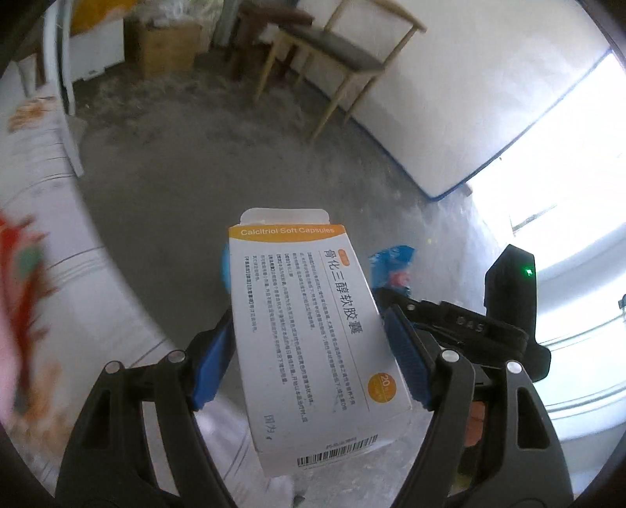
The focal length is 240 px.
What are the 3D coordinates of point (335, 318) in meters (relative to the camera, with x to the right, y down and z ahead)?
(0.010, 0.032, 0.109)

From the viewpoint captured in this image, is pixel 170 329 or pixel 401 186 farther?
pixel 401 186

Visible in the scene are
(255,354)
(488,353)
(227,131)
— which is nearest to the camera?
(255,354)

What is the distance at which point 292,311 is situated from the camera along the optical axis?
4.18 inches

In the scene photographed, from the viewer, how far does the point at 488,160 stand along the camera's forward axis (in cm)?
89.7

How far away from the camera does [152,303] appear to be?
0.51 m

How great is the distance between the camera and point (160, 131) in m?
0.69

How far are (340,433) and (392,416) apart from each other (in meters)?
0.03

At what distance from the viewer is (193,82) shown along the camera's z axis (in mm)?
862

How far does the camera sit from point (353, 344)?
0.10 metres

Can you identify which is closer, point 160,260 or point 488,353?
point 488,353

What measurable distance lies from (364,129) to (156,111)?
105.5cm

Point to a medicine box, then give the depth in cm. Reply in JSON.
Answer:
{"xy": [313, 336], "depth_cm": 10.1}

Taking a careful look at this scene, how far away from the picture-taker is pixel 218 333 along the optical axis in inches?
3.55

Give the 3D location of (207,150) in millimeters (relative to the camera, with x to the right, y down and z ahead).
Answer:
(-380, -353, 752)

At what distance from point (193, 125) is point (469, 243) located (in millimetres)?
1598

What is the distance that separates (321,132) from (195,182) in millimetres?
653

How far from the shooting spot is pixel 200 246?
0.62 meters
